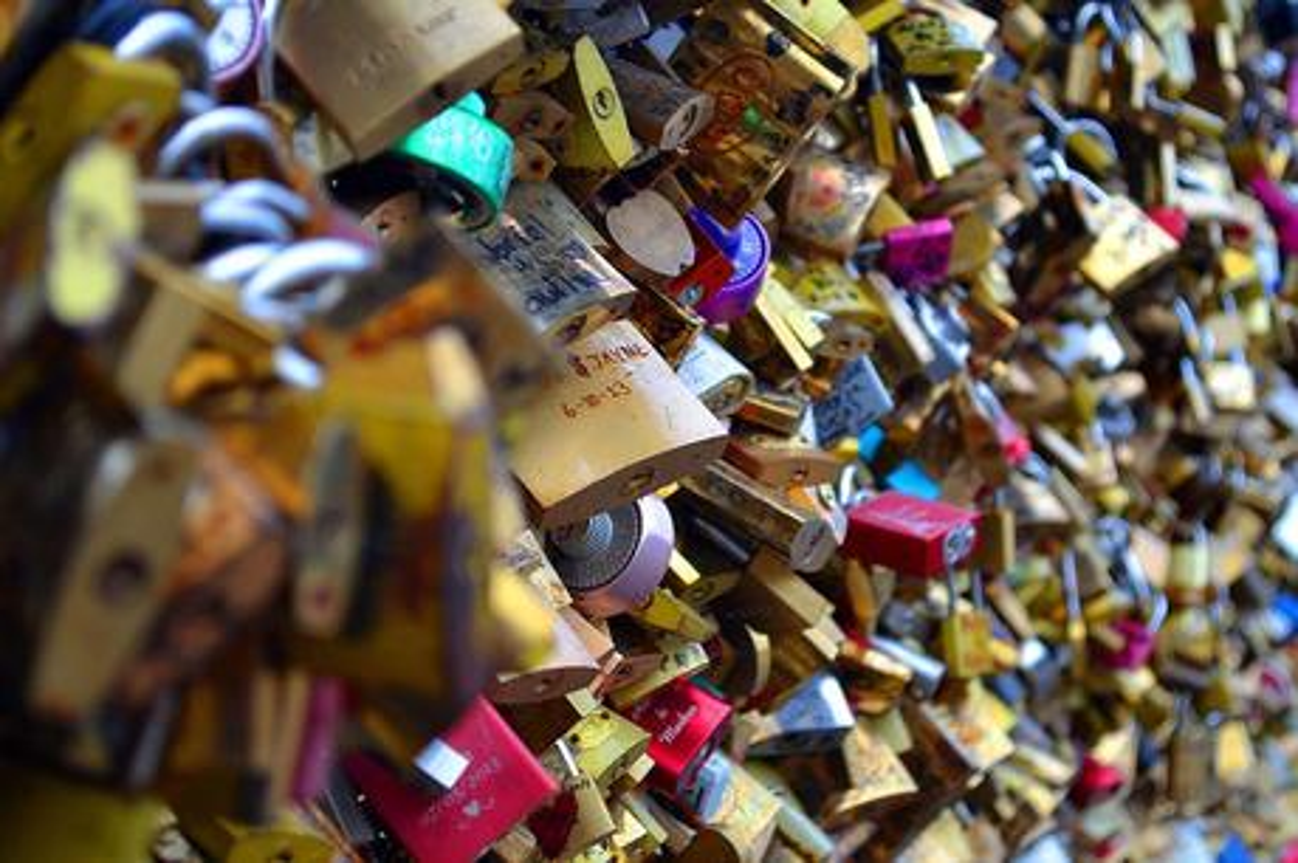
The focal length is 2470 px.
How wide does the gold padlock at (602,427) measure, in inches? Around 1.7 inches.
